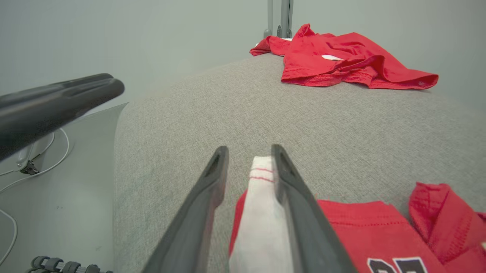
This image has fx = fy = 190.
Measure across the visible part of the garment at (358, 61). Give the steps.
Real size ≈ 35.2 cm
Opposite edges: (254, 47), (428, 72)
Size in pixels = √((428 − 254)² + (72 − 47)²) = 176 px
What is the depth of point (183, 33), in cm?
79.6
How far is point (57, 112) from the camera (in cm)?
9.8
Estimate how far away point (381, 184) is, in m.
0.167
